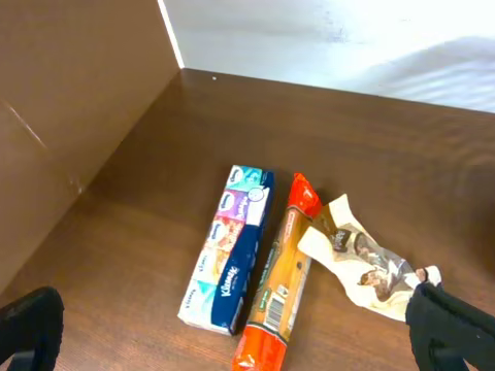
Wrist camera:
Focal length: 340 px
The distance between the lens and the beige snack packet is 46 centimetres.
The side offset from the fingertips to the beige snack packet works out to 18 centimetres to the right.
